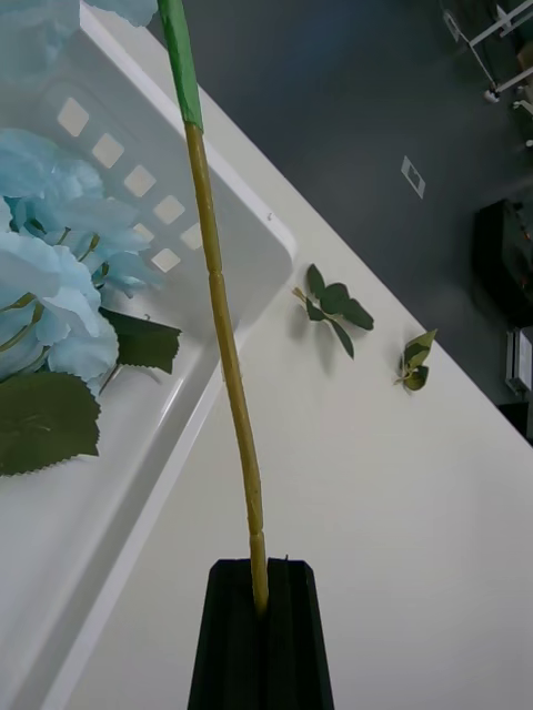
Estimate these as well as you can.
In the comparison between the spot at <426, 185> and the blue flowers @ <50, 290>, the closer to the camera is the blue flowers @ <50, 290>.
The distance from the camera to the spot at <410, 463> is 55.0 centimetres.
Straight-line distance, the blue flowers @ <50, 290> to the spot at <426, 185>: 273.8 centimetres.
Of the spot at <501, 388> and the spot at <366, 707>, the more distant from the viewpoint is the spot at <501, 388>.
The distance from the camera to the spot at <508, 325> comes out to 292.1 centimetres.
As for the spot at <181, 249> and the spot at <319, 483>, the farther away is the spot at <319, 483>.
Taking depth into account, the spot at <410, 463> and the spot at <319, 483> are 17.2 centimetres apart.
